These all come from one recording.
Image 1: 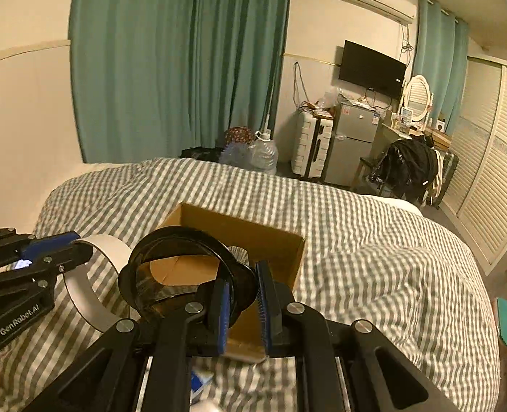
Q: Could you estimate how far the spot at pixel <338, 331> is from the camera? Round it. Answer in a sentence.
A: Along the camera's viewing axis, the spot at pixel <338, 331> is 6 centimetres out.
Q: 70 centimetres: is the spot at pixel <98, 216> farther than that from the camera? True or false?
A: false
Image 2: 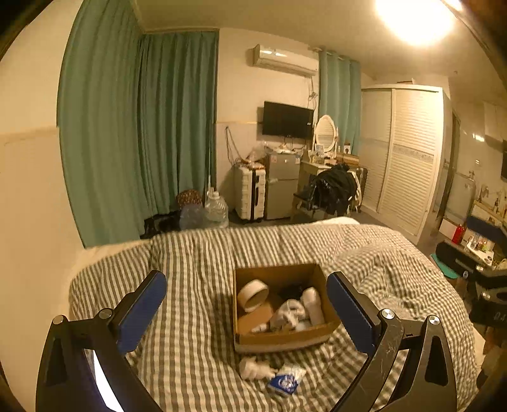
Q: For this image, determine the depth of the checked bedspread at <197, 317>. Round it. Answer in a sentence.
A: Measured from the camera, the checked bedspread at <197, 317> is 37 centimetres away.
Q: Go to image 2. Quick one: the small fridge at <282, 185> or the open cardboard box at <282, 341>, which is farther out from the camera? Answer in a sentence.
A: Comparing the small fridge at <282, 185> and the open cardboard box at <282, 341>, the more distant object is the small fridge.
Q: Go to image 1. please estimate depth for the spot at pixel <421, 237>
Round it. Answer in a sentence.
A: The depth at the spot at pixel <421, 237> is 53 centimetres.
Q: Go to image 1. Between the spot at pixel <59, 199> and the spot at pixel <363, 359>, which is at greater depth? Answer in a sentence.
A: Between the spot at pixel <59, 199> and the spot at pixel <363, 359>, the object deeper in the scene is the spot at pixel <59, 199>.
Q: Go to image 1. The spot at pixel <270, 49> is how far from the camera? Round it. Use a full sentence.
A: The distance between the camera and the spot at pixel <270, 49> comes out to 185 centimetres.
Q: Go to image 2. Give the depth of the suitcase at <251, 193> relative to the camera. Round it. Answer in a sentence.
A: The photo places the suitcase at <251, 193> at a depth of 213 centimetres.
